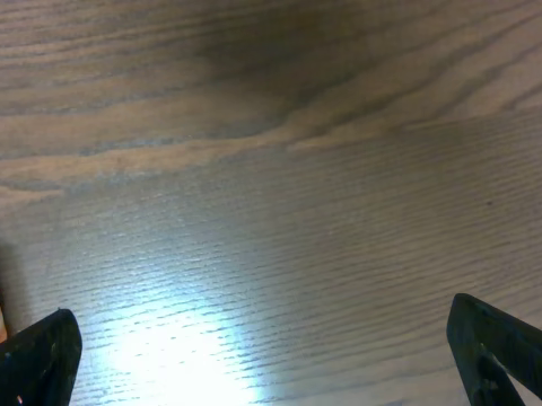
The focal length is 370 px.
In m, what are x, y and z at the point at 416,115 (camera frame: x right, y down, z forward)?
(0.092, -0.056, 0.237)

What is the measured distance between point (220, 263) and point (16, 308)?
0.420 ft

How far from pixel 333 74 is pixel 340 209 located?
8.4 cm

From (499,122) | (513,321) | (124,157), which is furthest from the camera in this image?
(499,122)

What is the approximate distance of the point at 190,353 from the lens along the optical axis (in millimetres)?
232

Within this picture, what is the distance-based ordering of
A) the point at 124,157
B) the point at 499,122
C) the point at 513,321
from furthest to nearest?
the point at 499,122 → the point at 124,157 → the point at 513,321

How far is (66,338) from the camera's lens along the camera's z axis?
0.288 ft

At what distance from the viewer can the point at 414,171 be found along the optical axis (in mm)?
240

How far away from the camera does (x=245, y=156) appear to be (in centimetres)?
22.5

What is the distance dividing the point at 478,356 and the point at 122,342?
20.6cm

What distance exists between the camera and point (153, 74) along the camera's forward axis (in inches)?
8.43

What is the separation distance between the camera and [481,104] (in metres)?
0.242

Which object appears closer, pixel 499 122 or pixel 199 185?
pixel 199 185

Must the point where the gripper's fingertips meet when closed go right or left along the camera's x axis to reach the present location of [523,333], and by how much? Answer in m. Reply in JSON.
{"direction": "right", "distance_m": 0.054}

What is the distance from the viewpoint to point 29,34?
20.3cm

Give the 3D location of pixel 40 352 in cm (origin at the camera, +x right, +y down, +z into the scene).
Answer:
(-5.1, 3.3, 7.8)

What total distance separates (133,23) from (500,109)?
0.778ft

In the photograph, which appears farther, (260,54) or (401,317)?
(401,317)

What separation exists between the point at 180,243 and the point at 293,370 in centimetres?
11.3

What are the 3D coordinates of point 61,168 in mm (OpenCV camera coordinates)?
(-125, -21, 212)

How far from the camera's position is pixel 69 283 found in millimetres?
219

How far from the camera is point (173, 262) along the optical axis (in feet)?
0.740

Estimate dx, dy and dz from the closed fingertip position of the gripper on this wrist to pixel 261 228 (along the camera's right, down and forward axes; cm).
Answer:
(-0.2, -1.9, 13.6)

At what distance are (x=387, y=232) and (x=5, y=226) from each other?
237mm

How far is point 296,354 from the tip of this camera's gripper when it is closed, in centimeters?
16.2

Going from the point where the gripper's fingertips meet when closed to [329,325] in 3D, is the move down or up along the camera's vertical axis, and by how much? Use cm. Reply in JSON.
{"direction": "down", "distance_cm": 4.6}

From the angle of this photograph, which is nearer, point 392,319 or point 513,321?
point 513,321
